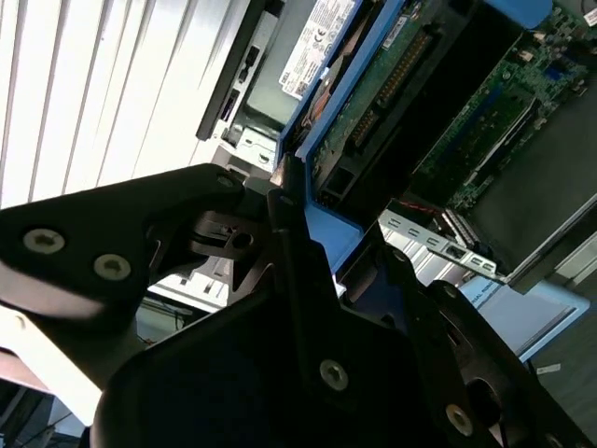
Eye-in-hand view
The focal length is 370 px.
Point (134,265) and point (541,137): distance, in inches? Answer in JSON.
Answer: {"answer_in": 19.7}
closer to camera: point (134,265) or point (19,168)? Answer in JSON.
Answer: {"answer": "point (134,265)"}
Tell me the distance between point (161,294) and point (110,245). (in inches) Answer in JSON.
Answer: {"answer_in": 22.7}
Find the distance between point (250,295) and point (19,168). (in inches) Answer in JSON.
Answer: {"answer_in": 21.6}
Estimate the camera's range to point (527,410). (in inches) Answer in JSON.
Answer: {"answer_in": 3.3}
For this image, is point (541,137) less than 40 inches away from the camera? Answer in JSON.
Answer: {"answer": true}
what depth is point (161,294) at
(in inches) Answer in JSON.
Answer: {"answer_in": 23.8}
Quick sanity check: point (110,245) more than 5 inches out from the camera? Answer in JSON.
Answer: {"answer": false}
